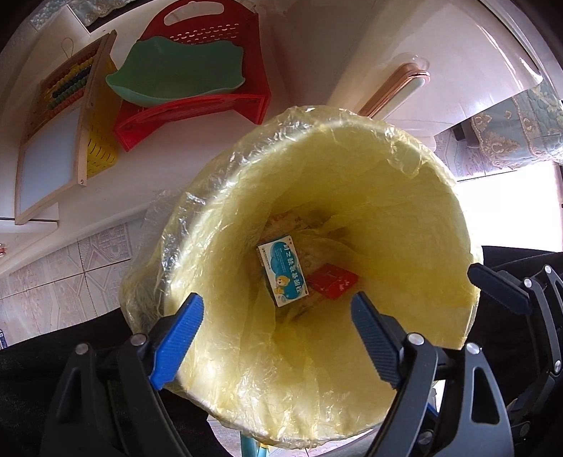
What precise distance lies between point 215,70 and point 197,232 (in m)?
0.292

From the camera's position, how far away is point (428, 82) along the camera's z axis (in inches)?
5.01

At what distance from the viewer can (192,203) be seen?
10.1 cm

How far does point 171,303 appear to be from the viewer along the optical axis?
0.320 ft

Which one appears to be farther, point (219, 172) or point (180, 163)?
point (180, 163)

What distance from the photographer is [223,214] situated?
0.405 feet

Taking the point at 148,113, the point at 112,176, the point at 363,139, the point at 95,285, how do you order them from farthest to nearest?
the point at 95,285
the point at 112,176
the point at 148,113
the point at 363,139

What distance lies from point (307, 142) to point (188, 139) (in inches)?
9.23

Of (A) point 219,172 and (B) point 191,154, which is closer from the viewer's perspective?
(A) point 219,172

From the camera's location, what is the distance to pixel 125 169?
271mm

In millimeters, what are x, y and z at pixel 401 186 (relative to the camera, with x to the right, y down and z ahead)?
(96, -34, 156)

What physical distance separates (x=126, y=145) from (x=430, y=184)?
0.330m

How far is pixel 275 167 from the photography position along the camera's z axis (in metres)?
0.127

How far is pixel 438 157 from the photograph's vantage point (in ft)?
1.504

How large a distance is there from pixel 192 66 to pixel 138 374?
14.85 inches

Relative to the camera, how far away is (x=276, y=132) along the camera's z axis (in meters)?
0.108

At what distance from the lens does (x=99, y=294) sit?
36.7 centimetres

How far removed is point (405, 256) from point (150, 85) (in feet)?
1.336

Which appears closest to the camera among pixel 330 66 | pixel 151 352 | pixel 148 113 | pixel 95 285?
pixel 151 352

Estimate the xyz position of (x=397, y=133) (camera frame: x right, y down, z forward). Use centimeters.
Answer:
(7.4, -6.1, 11.7)

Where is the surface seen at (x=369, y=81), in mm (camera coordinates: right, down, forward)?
(73, -123, 143)

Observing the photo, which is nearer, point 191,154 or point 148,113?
point 148,113

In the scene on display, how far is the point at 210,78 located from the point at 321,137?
25.4 centimetres
